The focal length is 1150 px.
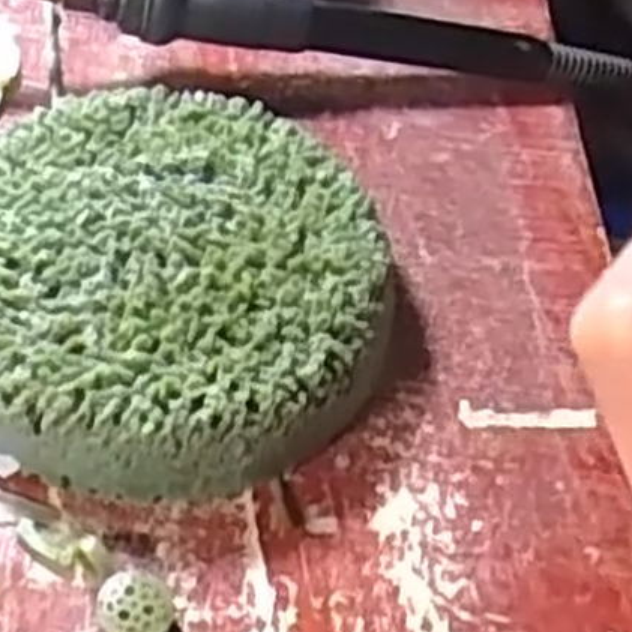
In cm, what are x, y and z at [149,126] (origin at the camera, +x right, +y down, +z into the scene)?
(-4.0, -4.5, 27.1)

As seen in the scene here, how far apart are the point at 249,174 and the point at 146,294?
43 mm

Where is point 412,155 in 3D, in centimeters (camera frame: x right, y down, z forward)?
(2.5, -4.3, 30.9)

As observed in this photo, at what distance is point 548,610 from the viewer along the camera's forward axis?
230mm

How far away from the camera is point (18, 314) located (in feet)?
0.754

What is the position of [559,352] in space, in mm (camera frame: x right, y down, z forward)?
(53, 7, 272)

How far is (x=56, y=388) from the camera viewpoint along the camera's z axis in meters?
0.222

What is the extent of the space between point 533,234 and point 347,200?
5.6 centimetres

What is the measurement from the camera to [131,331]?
230mm

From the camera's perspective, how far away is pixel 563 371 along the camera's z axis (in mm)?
267

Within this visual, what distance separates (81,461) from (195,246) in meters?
0.052

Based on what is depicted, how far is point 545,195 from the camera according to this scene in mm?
305

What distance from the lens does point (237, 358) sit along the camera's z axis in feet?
0.759

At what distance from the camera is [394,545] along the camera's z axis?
235mm

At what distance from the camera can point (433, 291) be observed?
27.9 cm

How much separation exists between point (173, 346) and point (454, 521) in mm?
65
